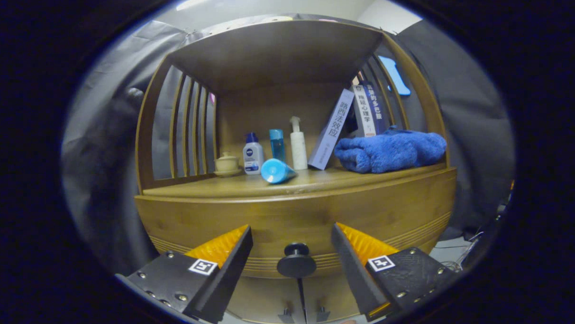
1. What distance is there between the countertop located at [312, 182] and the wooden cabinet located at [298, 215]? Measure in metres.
0.049 metres
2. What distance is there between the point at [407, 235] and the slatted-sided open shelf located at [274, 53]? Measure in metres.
0.551 metres
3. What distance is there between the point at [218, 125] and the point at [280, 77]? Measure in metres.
0.316 metres
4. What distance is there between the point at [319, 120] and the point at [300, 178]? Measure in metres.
0.385 metres
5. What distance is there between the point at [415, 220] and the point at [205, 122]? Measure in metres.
0.614 metres
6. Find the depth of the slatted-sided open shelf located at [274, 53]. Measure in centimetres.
33.8 centimetres
